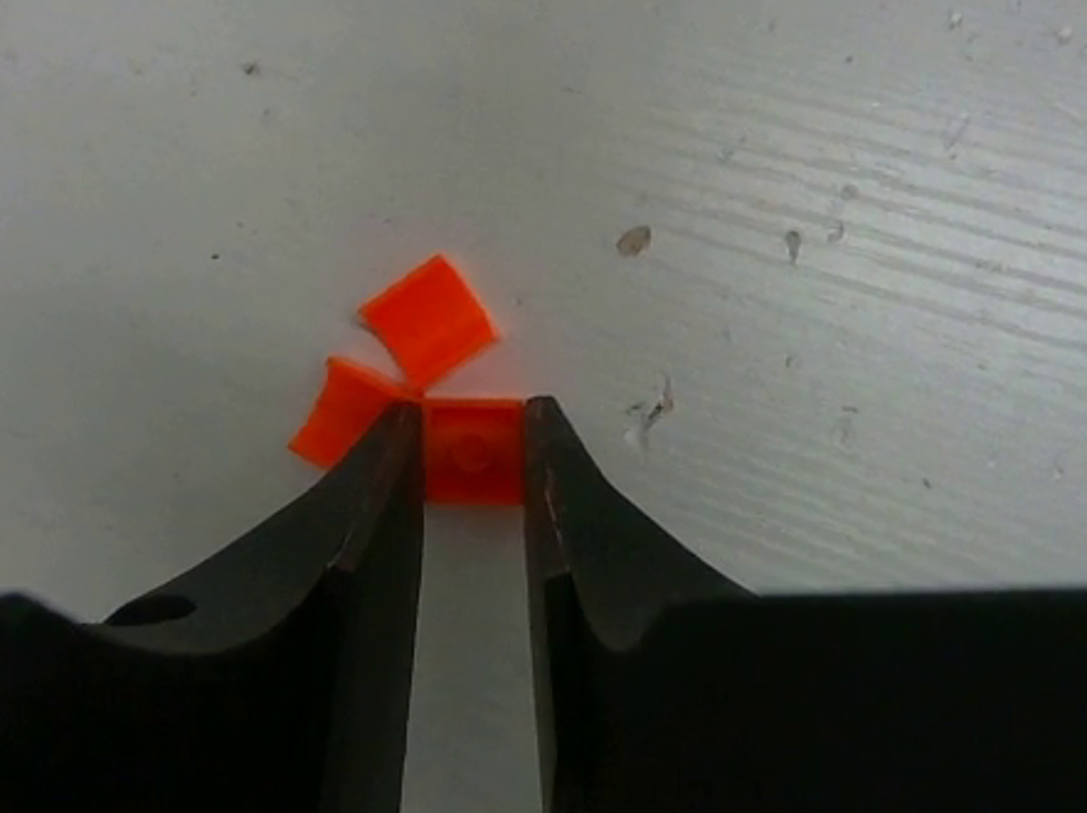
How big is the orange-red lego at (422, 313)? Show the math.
Actual size ~ 1.7 cm
Edge pixels: (399, 280), (460, 366)
Size in pixels = sqrt((460 - 399)**2 + (366 - 280)**2) = 105 px
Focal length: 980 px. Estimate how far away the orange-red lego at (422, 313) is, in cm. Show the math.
Depth = focal length * actual size / size in pixels = 980 * 1.7 / 105 = 15.9 cm
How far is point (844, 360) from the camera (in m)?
0.15
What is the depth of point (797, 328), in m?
0.15
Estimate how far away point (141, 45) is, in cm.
16.6
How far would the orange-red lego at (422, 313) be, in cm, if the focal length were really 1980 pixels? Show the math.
Depth = focal length * actual size / size in pixels = 1980 * 1.7 / 105 = 32.1 cm
